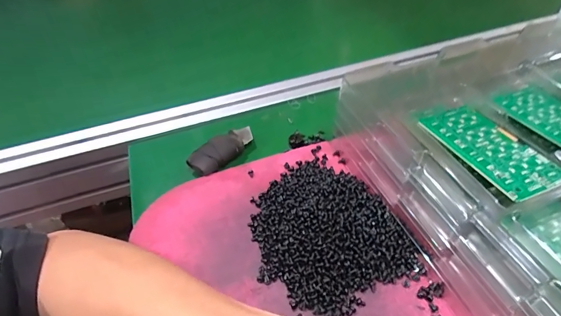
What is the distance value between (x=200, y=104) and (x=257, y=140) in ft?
0.32

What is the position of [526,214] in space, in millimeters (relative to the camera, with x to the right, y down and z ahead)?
(151, 35, 227)

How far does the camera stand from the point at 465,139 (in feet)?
0.88

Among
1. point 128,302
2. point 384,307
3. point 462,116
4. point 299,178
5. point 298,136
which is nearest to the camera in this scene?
point 128,302

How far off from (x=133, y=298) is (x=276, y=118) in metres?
0.26

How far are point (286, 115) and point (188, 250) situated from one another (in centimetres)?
19.1

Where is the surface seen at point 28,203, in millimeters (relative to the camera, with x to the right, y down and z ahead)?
(-288, 52, 422)

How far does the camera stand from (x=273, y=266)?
0.27m

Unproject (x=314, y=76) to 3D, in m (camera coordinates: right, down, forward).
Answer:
(0.044, -0.104, 0.469)

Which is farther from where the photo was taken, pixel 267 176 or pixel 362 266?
pixel 267 176

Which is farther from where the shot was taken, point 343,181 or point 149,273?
point 343,181

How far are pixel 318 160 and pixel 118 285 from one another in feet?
0.66

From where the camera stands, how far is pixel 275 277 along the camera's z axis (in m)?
0.27

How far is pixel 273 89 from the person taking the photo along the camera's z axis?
0.46 metres

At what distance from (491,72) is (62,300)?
0.38 m

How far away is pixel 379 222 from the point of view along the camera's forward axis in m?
0.28

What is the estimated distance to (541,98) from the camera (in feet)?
0.99

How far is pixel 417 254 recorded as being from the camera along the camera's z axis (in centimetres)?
27.4

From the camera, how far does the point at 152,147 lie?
1.335 ft

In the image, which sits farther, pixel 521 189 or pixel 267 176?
pixel 267 176

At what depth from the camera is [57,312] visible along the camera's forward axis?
22.6 cm

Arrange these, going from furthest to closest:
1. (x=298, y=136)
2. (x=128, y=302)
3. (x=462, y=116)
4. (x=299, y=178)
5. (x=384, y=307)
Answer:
(x=298, y=136), (x=299, y=178), (x=462, y=116), (x=384, y=307), (x=128, y=302)

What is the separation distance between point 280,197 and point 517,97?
8.41 inches
